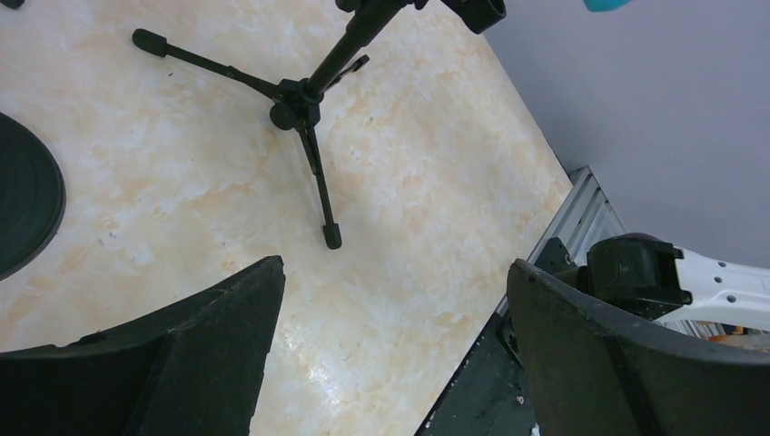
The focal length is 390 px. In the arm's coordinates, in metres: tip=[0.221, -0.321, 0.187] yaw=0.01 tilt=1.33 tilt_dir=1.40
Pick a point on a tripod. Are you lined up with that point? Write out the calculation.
Tripod: pixel (295, 95)
Spot straight below the gripper: (248, 323)
Gap right in the picture ≈ -0.002 m
Gap up in the picture ≈ 0.171 m
Picture right, in the arm's axes = (cos(yaw), sin(yaw)) = (cos(0.01), sin(0.01)) = (1.000, 0.010)
Picture up, in the arm's axes = (-sin(yaw), cos(yaw)) = (-0.010, 1.000)
Move = gap right × picture right + gap up × picture up = -0.002 × (1.000, 0.010) + 0.171 × (-0.010, 1.000) = (-0.004, 0.171) m
Target = tip + move = (0.221, -0.321) + (-0.004, 0.171) = (0.217, -0.150) m
Distance to move = √((-0.004)² + 0.171²) = 0.171 m
Lined up (within 0.02 m)? 0.171 ≥ 0.02, so no
